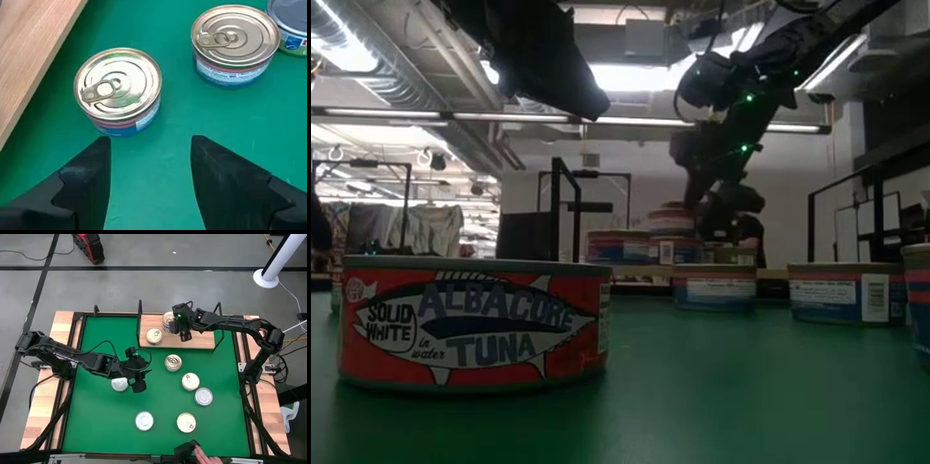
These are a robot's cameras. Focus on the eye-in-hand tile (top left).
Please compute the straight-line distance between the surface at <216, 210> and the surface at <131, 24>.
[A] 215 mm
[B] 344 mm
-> B
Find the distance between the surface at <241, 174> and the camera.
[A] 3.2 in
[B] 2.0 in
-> A
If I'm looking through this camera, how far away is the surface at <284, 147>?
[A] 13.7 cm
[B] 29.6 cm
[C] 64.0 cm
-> B
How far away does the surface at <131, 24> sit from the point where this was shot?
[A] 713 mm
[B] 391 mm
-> B
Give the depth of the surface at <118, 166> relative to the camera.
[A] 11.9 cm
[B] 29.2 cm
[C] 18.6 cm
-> B
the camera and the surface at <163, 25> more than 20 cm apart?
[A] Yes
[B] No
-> A
